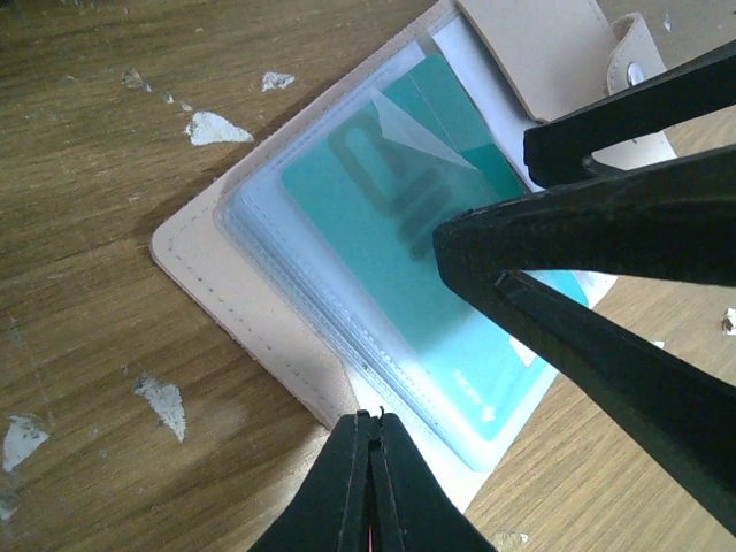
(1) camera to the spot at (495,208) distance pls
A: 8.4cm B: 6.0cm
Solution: A
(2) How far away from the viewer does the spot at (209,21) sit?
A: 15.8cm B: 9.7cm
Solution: B
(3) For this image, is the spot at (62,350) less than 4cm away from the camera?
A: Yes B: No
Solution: B
